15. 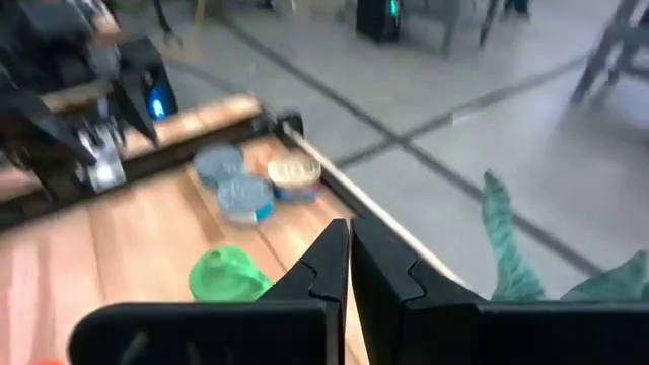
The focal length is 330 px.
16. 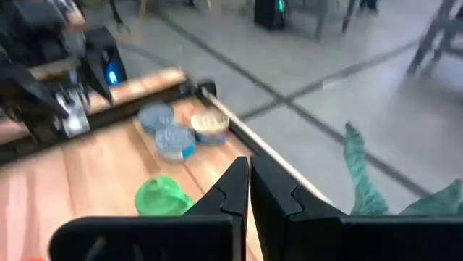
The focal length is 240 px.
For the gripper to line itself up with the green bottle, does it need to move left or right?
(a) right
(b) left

b

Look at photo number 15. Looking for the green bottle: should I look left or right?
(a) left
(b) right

a

